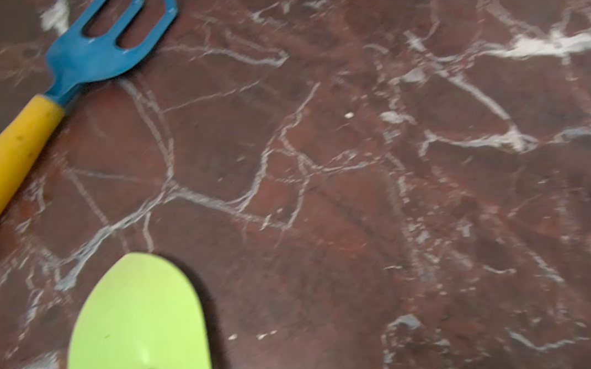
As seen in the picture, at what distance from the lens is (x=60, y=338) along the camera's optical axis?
0.229m

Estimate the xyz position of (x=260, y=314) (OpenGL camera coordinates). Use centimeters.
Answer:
(-1.7, -6.5, -20.2)

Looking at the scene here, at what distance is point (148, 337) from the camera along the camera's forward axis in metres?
0.210

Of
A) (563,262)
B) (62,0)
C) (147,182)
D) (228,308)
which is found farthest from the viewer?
(62,0)

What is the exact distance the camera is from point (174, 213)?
9.52 inches

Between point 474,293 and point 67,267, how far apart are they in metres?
0.234

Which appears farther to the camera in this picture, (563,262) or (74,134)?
(74,134)

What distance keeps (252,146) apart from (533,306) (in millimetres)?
183

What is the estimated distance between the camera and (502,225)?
18.3 centimetres

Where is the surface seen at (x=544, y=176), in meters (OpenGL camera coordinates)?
(0.139, 0.005, -0.187)

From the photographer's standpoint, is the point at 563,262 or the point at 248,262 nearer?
the point at 563,262

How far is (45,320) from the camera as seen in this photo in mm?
236

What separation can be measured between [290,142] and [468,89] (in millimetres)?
115

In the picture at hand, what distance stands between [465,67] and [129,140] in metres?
0.222

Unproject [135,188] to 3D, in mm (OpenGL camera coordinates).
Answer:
(-96, -4, -257)

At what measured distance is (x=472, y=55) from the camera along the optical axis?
230mm

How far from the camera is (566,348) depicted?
151 mm

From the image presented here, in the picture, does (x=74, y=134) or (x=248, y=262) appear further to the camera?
(x=74, y=134)

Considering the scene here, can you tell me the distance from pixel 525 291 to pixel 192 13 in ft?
0.944

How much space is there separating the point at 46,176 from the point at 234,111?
5.03 inches

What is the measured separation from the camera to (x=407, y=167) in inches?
8.33

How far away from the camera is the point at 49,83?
31.4cm

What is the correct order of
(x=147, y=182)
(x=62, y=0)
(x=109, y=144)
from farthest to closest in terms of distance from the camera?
(x=62, y=0) > (x=109, y=144) > (x=147, y=182)
